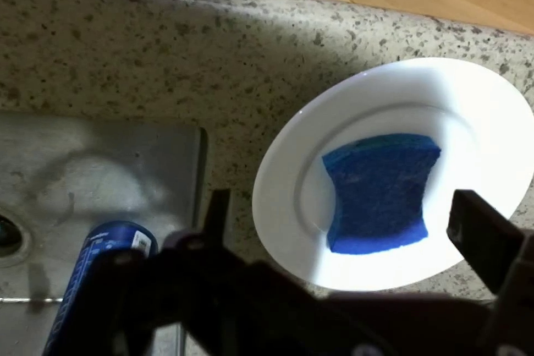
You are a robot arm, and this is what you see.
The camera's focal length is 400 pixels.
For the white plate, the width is 0.22 m.
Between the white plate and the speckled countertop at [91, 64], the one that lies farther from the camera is the white plate.
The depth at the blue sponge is 0.32 m.
